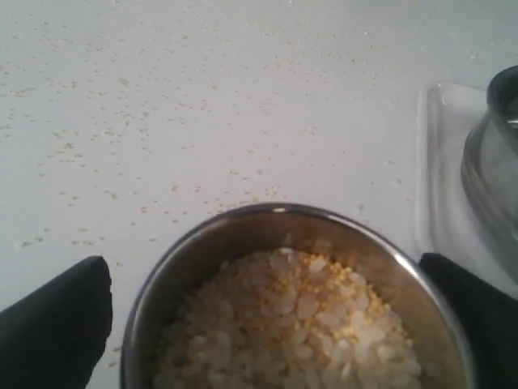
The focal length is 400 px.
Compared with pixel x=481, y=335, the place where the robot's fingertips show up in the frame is higher.
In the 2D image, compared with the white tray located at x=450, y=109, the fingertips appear lower.
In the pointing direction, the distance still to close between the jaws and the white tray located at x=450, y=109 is 0.19m.
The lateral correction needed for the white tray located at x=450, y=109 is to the right.
